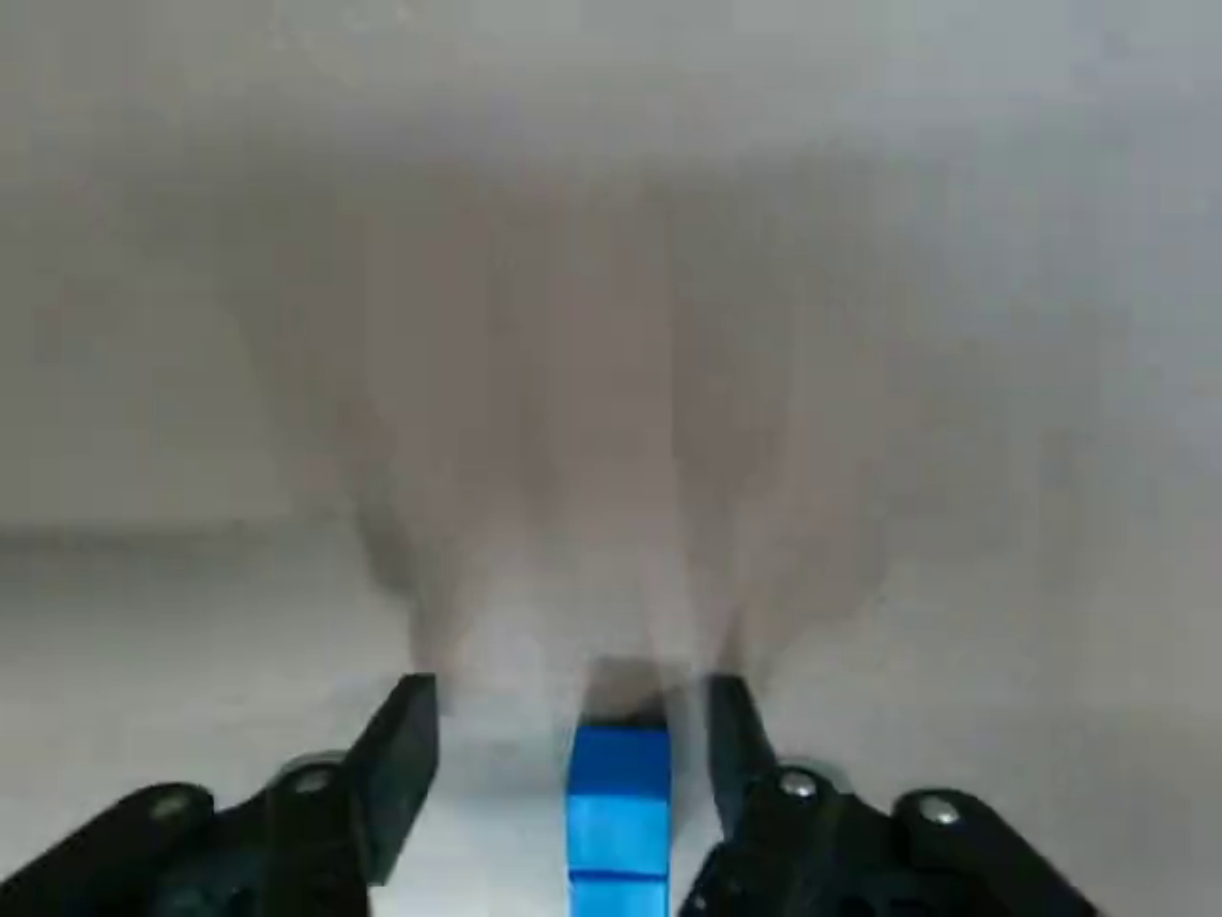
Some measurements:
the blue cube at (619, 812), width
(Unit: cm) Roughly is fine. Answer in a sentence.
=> My estimate is 2 centimeters.
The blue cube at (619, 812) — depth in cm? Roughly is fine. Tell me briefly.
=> Roughly 14 centimeters from the viewpoint.
